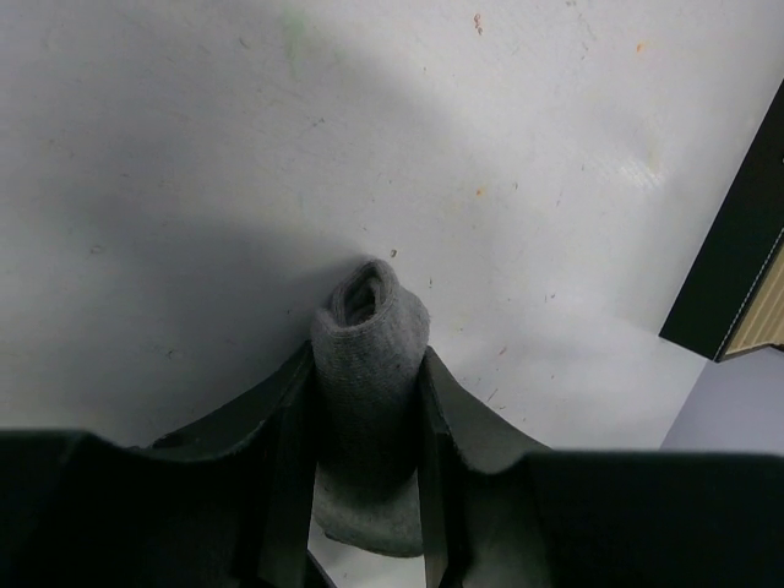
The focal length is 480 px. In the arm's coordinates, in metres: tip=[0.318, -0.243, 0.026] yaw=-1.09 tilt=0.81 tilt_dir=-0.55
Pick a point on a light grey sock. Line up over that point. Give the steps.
Light grey sock: at (369, 337)
Going straight down, the gripper lands at: (338, 331)
Gap right in the image ~ -0.012 m, after correcting for the viewing angle (in raw pixels, the point is right of the landing spot)
Gap up in the image ~ 0.019 m
Image right, in the arm's axes = (cos(yaw), sin(yaw)) = (cos(-1.09), sin(-1.09)) = (0.462, -0.887)
Image up, in the arm's axes = (-sin(yaw), cos(yaw)) = (0.887, 0.462)
Move = gap right * image right + gap up * image up = -0.012 * (0.462, -0.887) + 0.019 * (0.887, 0.462) = (0.011, 0.019) m
New position = tip + move = (0.318, -0.243) + (0.011, 0.019) = (0.329, -0.224) m
Length of the move = sqrt(0.011**2 + 0.019**2) = 0.022 m
Already lined up (within 0.02 m)? 0.022 >= 0.02, so no
